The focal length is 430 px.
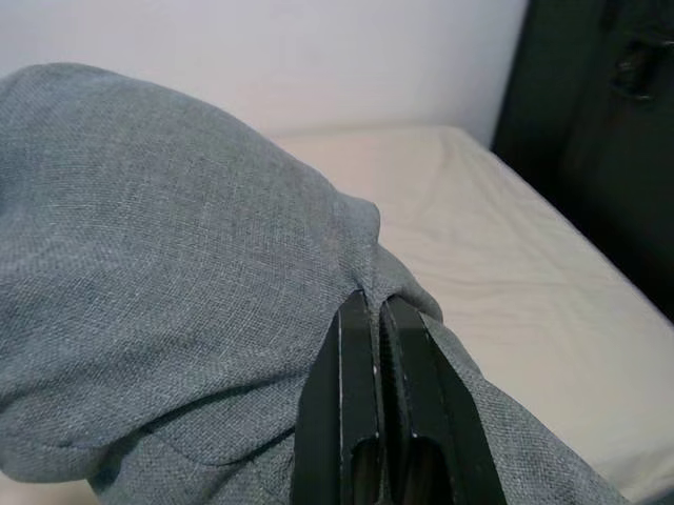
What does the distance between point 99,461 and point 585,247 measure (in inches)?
32.10

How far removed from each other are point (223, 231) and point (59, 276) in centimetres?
3.9

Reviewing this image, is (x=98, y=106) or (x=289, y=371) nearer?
(x=289, y=371)

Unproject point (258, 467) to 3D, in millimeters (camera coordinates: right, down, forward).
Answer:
(-17, 49, 94)

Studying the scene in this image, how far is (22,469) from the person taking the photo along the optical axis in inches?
3.90

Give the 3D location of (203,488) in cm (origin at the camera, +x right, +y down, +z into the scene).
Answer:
(-2.9, 5.3, 9.4)

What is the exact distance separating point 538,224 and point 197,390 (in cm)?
81.5

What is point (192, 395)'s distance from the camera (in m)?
0.094

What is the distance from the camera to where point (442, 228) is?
0.792m

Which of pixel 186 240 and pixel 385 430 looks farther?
pixel 186 240

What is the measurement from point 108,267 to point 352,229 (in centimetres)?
6.6

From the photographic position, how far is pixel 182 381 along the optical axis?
96 millimetres

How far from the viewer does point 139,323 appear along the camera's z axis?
96 millimetres

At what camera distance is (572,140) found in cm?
86.4

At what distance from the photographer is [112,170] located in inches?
4.47

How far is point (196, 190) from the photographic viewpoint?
11.6 cm

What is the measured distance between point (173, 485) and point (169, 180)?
0.075m

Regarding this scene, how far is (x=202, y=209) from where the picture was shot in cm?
11.4

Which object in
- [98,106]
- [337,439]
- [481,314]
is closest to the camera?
[337,439]

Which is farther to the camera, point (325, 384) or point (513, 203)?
point (513, 203)

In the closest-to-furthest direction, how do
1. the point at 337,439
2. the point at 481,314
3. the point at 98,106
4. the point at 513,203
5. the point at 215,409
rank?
the point at 337,439 < the point at 215,409 < the point at 98,106 < the point at 481,314 < the point at 513,203

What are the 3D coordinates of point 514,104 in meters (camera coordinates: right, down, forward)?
(0.439, -0.354, 1.041)

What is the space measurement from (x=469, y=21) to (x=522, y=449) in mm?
1044
